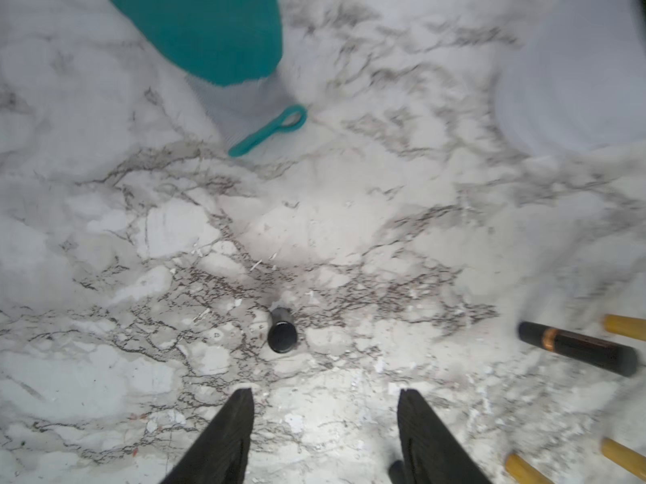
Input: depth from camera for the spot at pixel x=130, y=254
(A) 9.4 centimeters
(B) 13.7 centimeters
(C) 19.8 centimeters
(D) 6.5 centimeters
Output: C
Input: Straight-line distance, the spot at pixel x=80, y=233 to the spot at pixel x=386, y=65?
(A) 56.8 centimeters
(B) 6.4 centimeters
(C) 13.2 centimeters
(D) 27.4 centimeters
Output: D
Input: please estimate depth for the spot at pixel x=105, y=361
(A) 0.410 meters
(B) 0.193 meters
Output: B
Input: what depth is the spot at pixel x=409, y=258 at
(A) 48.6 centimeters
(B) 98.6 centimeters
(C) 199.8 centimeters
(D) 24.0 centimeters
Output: D
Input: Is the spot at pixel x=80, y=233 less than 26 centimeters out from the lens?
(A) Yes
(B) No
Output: A
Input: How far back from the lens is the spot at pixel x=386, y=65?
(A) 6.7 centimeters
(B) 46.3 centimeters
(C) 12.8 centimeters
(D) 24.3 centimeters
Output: D
